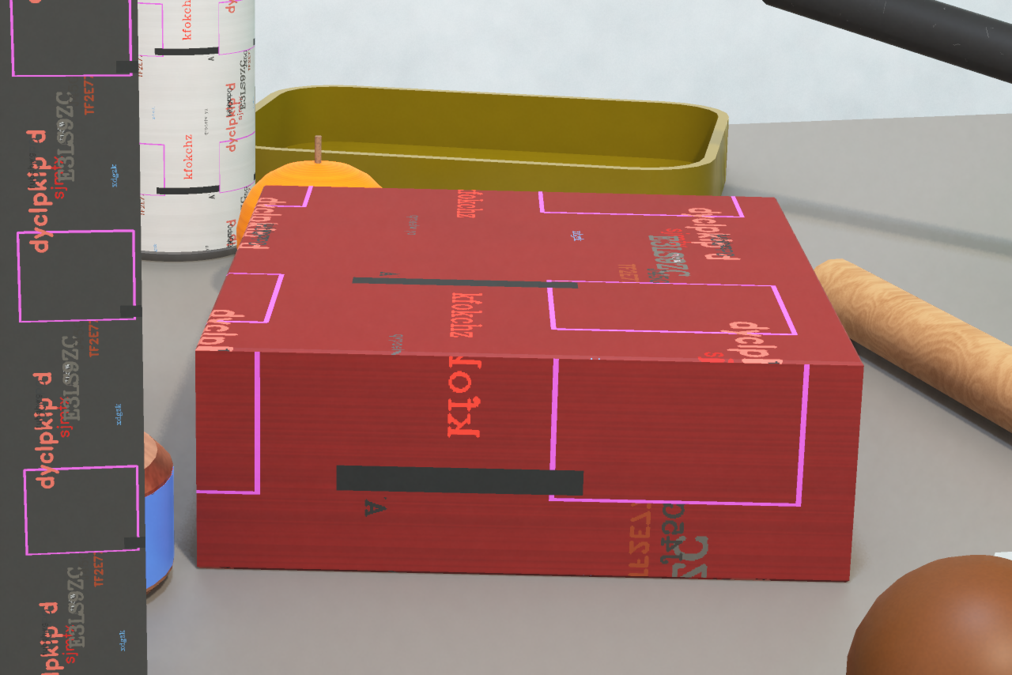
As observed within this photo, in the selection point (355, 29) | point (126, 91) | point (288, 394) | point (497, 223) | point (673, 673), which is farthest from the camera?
point (355, 29)

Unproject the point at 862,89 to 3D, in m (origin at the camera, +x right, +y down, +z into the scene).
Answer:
(0.213, -0.149, 1.469)

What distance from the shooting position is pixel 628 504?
2.163 ft

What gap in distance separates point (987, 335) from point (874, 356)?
0.235ft

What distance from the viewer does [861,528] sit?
70.9cm

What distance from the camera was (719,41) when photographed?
143.1 cm

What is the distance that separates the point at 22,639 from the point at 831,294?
442mm

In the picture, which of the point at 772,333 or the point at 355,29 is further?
the point at 355,29

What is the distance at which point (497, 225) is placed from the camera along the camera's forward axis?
2.601ft

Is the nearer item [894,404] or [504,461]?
[504,461]

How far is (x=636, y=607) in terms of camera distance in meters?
0.645

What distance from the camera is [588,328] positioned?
67.5 centimetres

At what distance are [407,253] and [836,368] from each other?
0.528 ft

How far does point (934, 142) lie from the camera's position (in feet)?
4.203

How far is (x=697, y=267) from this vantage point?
74.5 centimetres

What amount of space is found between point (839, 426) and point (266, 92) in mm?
749

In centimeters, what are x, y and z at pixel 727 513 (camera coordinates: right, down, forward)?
(6.0, 4.7, 66.0)
